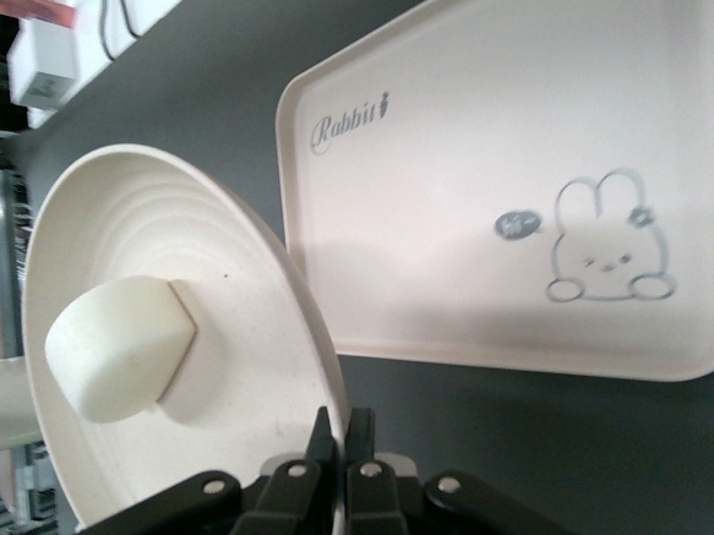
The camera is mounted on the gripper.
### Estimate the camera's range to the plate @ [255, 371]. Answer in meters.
about 0.186 meters

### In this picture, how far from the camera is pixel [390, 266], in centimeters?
about 33.6 centimeters

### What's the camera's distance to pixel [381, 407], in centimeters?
about 35.2 centimeters

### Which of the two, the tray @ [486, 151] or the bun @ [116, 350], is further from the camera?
the tray

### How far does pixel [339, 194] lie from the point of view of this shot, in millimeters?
about 370 millimeters

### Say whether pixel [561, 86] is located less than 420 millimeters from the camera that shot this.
yep

